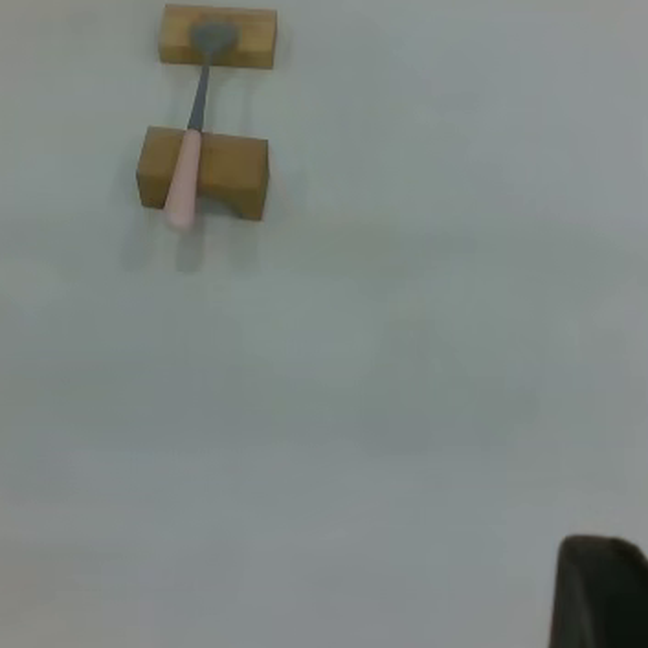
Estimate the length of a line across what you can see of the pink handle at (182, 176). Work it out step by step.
Actual span ≈ 4.9 cm
Edges: (178, 228), (187, 131)
Span in the image = √((187 − 178)² + (228 − 131)²) = 97 px
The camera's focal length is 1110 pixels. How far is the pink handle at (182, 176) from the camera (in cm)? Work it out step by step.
Distance = focal length × actual span ÷ span in the image = 1110 × 4.9 ÷ 97 = 56.1 cm
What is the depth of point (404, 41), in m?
0.605
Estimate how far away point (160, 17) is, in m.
0.612
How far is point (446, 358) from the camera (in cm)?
51.4
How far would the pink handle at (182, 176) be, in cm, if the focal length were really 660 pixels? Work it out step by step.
Distance = focal length × actual span ÷ span in the image = 660 × 4.9 ÷ 97 = 33.3 cm
